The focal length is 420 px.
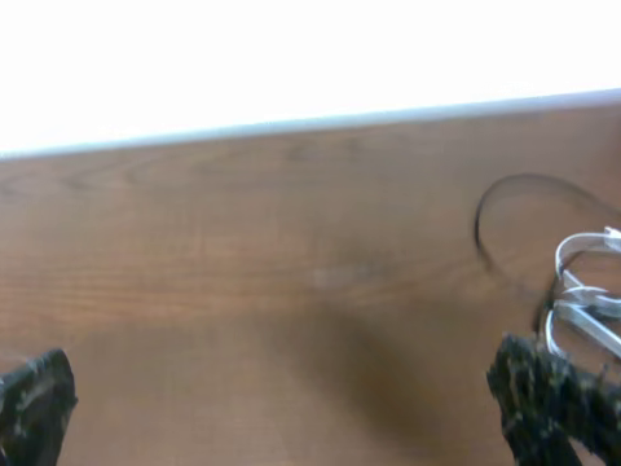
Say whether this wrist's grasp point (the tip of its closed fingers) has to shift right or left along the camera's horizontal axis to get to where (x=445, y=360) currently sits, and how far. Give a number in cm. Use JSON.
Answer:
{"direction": "right", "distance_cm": 13.7}

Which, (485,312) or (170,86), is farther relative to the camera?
(170,86)

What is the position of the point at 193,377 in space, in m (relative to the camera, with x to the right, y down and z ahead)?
(-0.115, 0.141, 0.400)

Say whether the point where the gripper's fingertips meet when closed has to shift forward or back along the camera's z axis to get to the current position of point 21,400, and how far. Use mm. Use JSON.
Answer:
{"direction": "back", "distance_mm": 23}

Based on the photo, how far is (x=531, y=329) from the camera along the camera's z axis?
43.4 centimetres

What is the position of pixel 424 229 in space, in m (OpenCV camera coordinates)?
(0.136, -0.004, 0.522)

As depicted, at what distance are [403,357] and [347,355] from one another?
0.053 meters

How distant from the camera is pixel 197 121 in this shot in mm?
652

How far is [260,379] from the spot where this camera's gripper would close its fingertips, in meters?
0.325

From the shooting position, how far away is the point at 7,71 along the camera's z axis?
1.826 ft

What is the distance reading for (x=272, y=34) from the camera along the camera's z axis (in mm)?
572

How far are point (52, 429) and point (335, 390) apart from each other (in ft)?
1.105

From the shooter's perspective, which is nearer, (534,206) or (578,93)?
(534,206)

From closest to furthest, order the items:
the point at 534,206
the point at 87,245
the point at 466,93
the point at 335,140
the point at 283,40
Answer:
the point at 87,245 → the point at 534,206 → the point at 283,40 → the point at 335,140 → the point at 466,93

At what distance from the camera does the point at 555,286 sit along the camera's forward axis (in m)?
0.467

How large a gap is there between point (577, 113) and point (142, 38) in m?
0.648

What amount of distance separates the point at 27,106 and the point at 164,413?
0.516m

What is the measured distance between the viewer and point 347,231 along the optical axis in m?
0.522

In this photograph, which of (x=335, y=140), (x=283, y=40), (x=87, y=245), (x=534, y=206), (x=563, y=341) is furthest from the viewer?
(x=335, y=140)

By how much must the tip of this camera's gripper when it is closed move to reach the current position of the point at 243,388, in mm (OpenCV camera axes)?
(-54, 113, 299)

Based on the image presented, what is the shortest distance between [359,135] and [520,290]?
31.4cm

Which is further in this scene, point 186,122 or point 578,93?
point 578,93

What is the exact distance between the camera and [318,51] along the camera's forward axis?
598 millimetres

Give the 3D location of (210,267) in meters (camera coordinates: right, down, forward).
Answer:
(-0.119, 0.041, 0.488)

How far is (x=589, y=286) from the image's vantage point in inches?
18.36

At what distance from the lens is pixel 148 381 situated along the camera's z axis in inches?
15.62

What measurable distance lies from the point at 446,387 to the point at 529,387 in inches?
13.39
